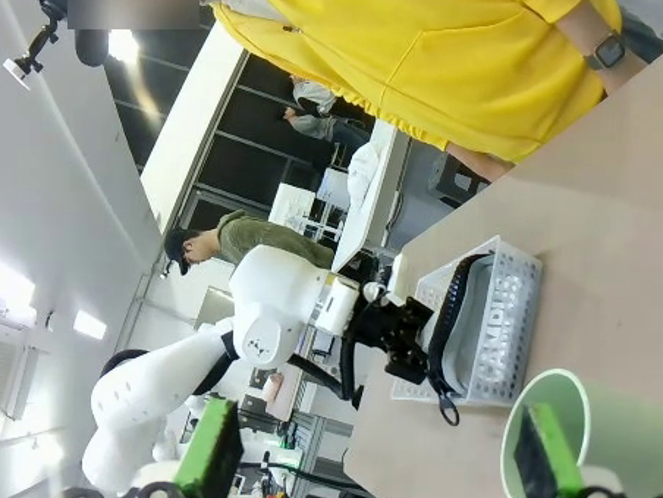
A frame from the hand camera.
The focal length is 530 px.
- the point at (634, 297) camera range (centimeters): 49.4
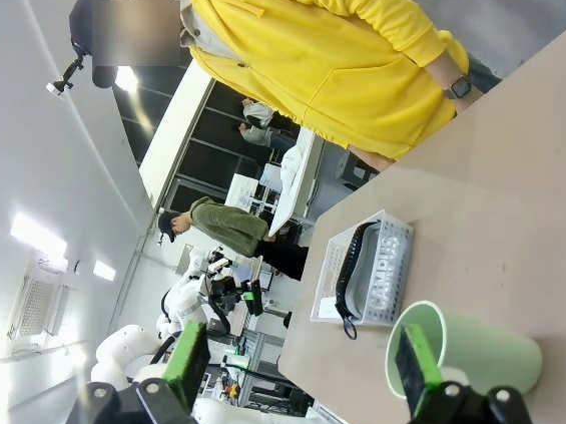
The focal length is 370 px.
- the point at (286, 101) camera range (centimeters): 79.8
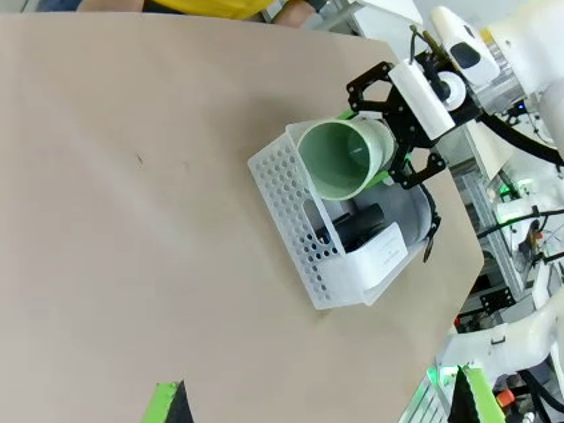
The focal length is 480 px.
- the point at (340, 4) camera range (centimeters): 122.1
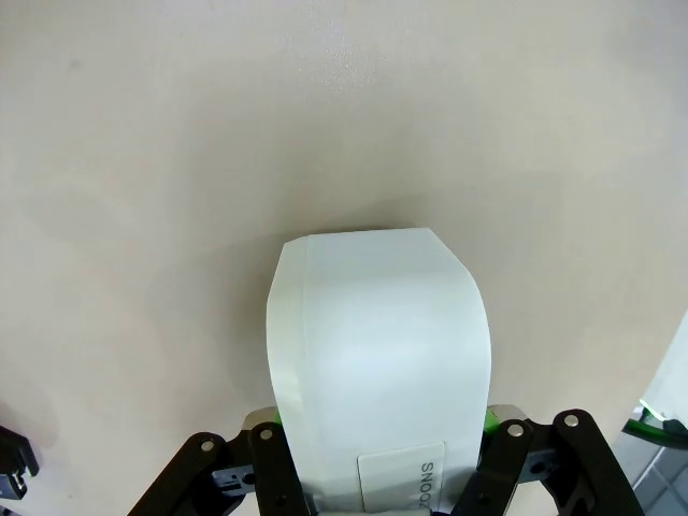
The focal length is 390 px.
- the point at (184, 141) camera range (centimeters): 12.0
